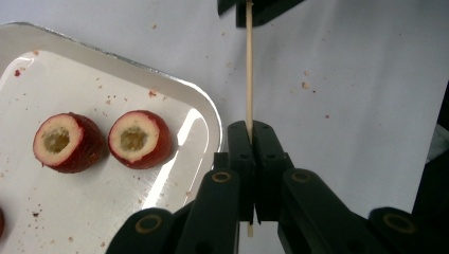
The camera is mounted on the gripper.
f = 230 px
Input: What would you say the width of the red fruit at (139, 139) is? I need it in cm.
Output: Approx. 3.0 cm.
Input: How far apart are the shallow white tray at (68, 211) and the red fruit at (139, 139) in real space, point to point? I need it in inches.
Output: Approx. 2.4 in.
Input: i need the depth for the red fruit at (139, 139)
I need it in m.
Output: Approx. 0.114 m.
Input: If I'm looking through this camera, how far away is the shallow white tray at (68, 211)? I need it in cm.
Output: Approx. 12.7 cm.
